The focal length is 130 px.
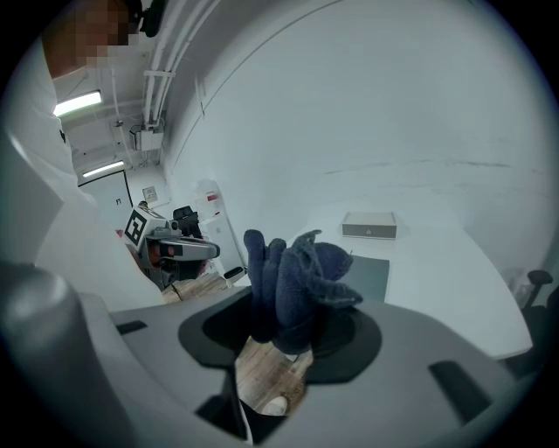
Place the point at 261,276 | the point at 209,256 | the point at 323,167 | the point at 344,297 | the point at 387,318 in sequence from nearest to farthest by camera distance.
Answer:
the point at 387,318, the point at 344,297, the point at 261,276, the point at 209,256, the point at 323,167

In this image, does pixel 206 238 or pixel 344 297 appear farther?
pixel 206 238

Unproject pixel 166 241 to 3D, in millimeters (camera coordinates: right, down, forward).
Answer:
(-195, 35, 184)

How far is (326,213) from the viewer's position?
78.7cm

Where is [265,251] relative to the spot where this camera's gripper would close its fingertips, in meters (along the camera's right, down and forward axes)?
(-0.004, -0.027, 0.000)

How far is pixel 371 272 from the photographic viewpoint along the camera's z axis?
33.2 centimetres

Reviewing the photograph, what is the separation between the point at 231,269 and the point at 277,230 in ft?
2.946

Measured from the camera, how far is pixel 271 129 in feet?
2.658

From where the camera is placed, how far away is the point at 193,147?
157.2 centimetres

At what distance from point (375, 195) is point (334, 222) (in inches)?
11.12

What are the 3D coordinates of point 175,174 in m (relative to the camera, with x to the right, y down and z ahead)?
(-2.441, -1.076, 2.502)

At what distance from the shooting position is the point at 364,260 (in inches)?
15.47

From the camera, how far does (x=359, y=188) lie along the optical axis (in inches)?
24.46

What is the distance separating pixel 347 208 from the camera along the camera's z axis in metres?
0.697

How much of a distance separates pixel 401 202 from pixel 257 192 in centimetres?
99.4

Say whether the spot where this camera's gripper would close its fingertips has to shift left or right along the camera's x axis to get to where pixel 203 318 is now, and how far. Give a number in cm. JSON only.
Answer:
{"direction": "left", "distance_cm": 3.1}

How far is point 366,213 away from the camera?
2.067 ft

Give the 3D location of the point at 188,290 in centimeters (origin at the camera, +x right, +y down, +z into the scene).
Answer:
(-128.4, 97.3, 150.2)

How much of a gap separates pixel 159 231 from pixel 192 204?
8.012 feet

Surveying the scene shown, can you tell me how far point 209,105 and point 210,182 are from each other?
0.911 m

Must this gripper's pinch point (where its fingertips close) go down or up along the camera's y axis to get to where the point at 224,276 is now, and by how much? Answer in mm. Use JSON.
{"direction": "down", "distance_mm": 608}

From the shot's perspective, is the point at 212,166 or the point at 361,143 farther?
the point at 212,166

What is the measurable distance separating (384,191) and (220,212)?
1.570m

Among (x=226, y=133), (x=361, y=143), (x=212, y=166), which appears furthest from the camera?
(x=212, y=166)

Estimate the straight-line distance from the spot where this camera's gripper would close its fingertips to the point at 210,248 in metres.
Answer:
0.157

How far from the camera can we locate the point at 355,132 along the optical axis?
53.1 centimetres
